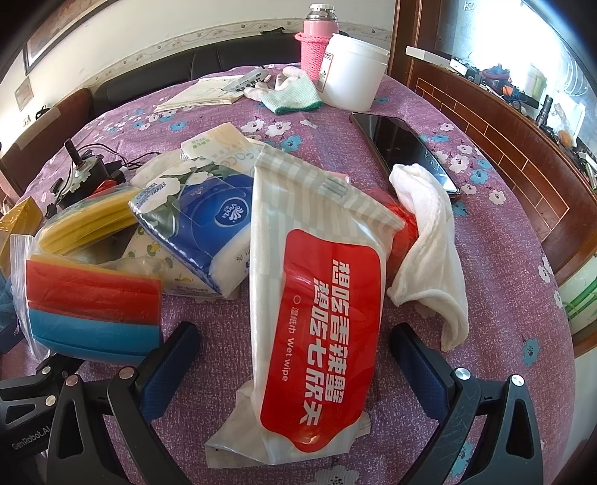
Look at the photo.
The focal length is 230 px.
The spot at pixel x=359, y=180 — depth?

177 millimetres

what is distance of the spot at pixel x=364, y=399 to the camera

69 millimetres

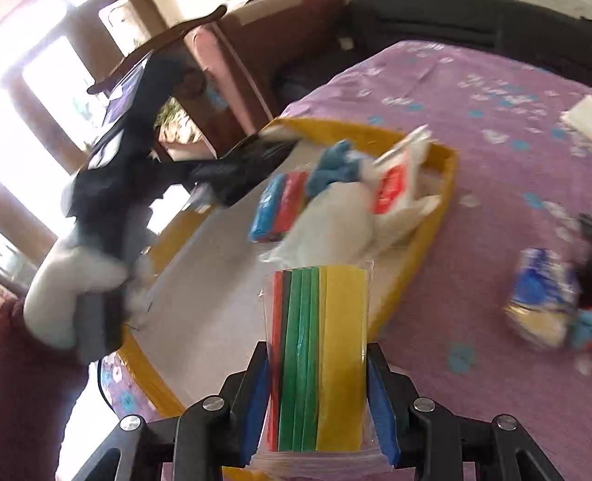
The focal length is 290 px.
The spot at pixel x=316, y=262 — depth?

223 millimetres

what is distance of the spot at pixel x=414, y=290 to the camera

205 millimetres

